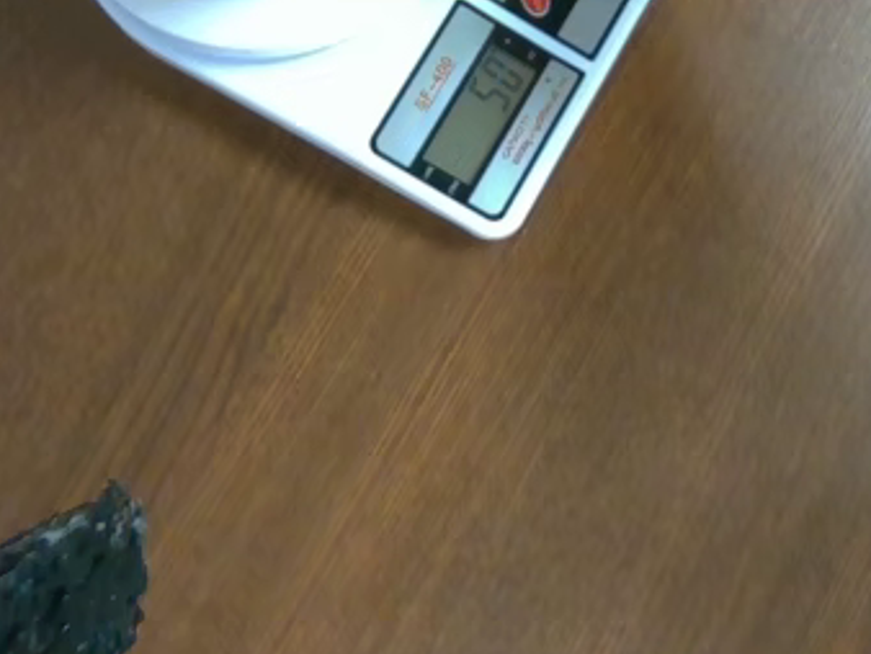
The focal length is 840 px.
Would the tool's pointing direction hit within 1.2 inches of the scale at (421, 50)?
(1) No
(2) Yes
1
